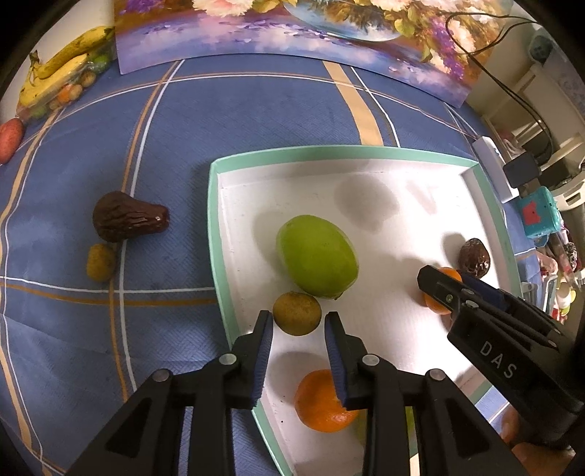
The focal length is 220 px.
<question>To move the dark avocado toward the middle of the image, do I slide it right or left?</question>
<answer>right</answer>
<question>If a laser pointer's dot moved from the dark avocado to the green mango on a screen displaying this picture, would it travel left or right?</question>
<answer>right</answer>
